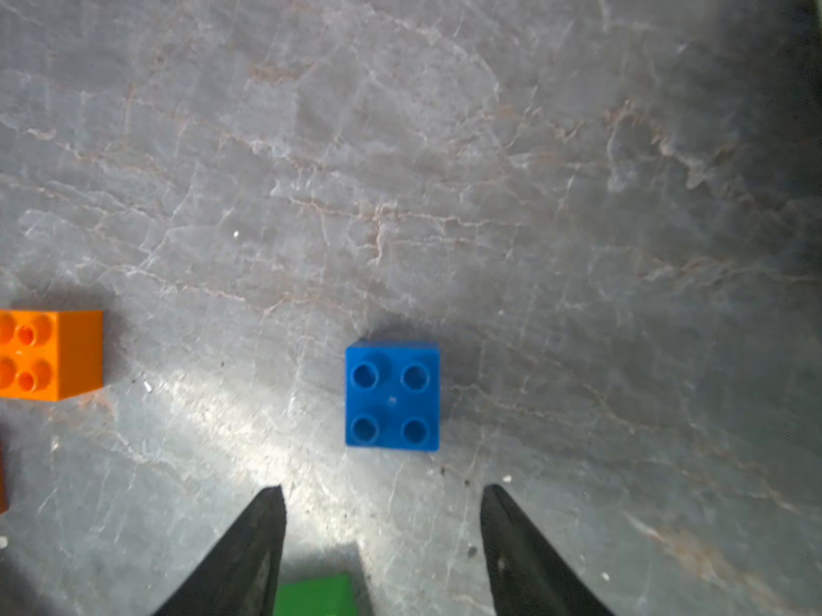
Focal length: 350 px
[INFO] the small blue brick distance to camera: 11.3 cm
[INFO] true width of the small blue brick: 3.1 cm
